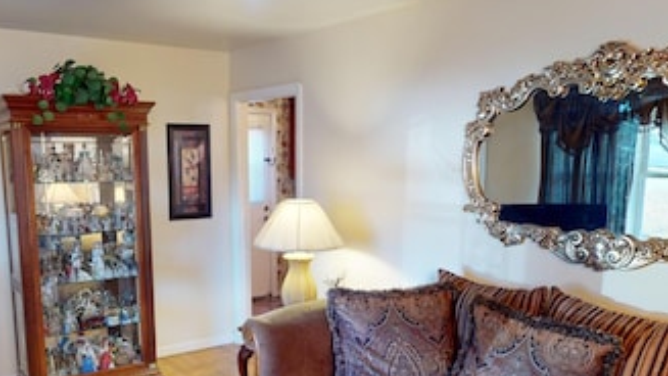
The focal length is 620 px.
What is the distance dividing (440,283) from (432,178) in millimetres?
619

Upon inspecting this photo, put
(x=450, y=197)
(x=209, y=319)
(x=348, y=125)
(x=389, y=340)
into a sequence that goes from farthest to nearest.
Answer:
(x=209, y=319), (x=348, y=125), (x=450, y=197), (x=389, y=340)

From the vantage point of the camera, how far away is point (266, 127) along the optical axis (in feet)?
20.4

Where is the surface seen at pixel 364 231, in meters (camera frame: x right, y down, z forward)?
(0.18, 0.27, 3.79)

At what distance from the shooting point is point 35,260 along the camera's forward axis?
11.7 ft

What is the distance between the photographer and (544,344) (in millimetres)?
2272

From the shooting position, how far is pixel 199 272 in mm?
4715

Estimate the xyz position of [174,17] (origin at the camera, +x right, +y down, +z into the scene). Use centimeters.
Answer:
(-91, -95, 357)

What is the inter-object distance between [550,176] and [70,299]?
2.94 meters

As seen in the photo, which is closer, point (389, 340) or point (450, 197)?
point (389, 340)

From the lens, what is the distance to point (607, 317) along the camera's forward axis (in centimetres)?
244

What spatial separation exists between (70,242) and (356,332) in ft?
6.94

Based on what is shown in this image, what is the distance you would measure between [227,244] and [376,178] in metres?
1.67

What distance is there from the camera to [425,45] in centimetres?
338

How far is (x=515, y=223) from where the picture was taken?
2964 millimetres

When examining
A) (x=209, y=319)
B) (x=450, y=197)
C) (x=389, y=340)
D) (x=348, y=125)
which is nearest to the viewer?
(x=389, y=340)

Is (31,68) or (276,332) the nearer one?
(276,332)

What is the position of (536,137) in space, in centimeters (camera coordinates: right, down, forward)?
(90, -21, 290)

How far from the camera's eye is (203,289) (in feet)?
15.6

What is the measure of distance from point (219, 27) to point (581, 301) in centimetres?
256

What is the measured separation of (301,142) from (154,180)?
3.78 feet

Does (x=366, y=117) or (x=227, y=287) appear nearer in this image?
(x=366, y=117)

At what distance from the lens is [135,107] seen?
3.87 m
